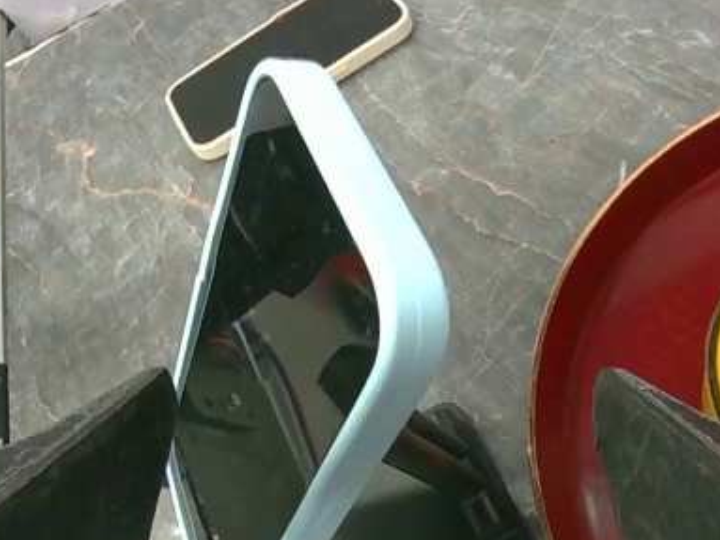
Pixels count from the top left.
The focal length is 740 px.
### From the camera's point of view, which is nearer: point (568, 183) or point (250, 134)? Answer in a sentence.
Between point (250, 134) and point (568, 183), the nearer to the camera turns out to be point (250, 134).

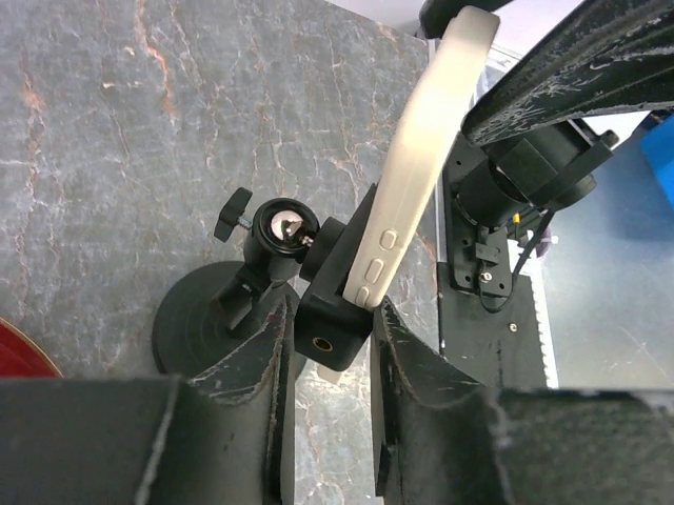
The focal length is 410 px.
### From the camera's point of view, which is nearer: point (260, 435) or point (238, 104)? Answer in a sentence.
Between point (238, 104) and point (260, 435), the nearer to the camera turns out to be point (260, 435).

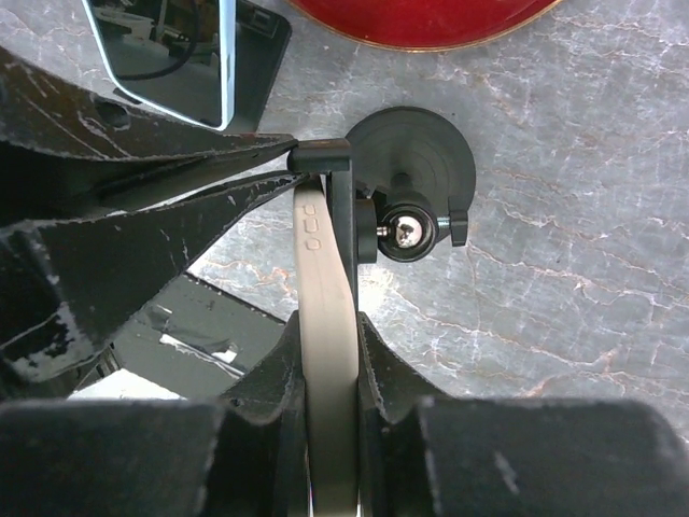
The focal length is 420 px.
### From the camera's point of view, which is nearer: point (628, 22) or point (180, 254)? Answer in a sentence.
Between point (180, 254) and point (628, 22), the nearer to the camera turns out to be point (180, 254).

